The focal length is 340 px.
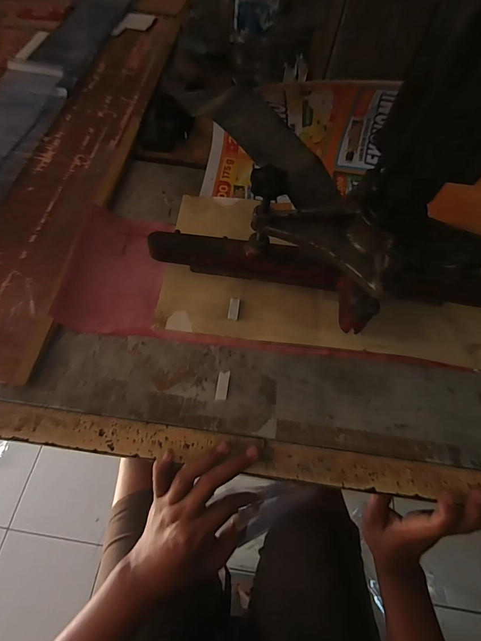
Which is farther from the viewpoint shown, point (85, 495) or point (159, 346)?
point (85, 495)

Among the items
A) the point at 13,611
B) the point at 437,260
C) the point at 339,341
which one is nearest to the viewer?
the point at 437,260

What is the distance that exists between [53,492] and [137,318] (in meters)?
1.10

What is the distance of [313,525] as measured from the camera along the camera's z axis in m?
0.58

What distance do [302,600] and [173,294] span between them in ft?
1.60

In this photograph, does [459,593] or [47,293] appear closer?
[47,293]

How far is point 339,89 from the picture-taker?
17.71 inches

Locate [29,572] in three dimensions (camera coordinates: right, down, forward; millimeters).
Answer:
(-676, 803, 1086)

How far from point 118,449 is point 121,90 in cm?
61.6

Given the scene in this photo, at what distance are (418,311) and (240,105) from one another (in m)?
0.34

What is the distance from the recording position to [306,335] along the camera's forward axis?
412 millimetres

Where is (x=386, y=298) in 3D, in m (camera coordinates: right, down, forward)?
(0.137, -0.021, 0.317)

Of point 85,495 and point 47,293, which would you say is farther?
point 85,495

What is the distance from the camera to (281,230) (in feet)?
1.11

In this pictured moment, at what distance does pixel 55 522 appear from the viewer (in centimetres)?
116.3

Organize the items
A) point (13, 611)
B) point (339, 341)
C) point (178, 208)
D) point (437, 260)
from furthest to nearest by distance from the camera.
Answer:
point (13, 611), point (178, 208), point (339, 341), point (437, 260)

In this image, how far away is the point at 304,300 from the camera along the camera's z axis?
0.43 m

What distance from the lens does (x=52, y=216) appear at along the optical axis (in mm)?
456

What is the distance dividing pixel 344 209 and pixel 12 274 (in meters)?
0.39

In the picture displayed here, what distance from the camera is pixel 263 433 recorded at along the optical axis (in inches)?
14.26

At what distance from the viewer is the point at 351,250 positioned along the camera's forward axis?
0.34 metres

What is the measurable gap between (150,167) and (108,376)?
1.136 ft

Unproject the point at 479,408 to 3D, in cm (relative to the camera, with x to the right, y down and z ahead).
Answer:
(27.4, 10.1, 39.4)
